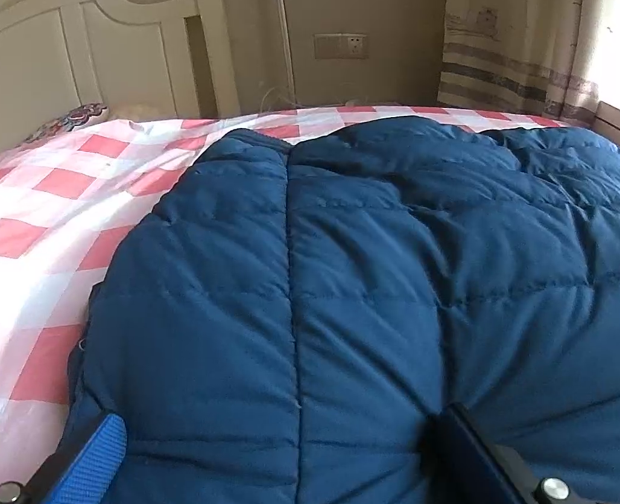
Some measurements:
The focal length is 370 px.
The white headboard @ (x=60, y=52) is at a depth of 34.5 in.
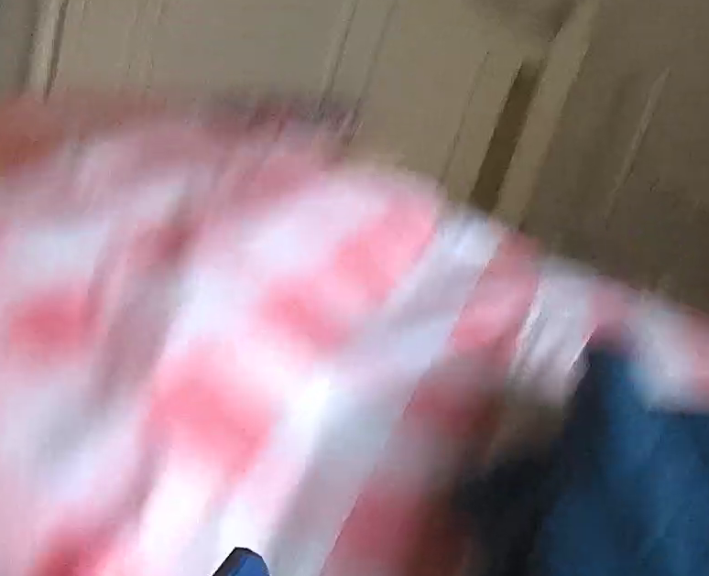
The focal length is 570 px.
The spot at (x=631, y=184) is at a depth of 45.0 in.
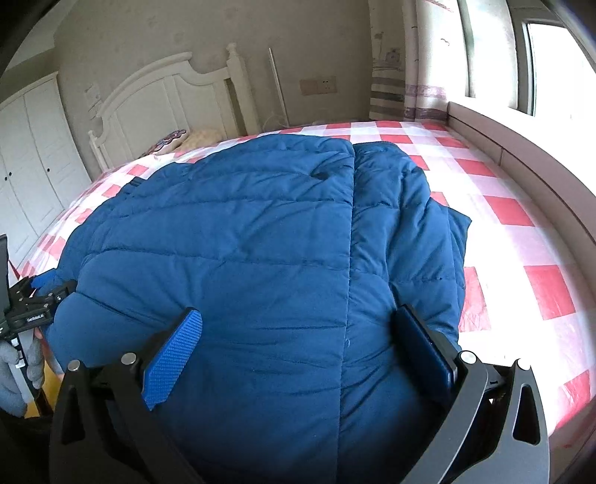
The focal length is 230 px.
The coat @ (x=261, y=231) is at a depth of 5.7 in.
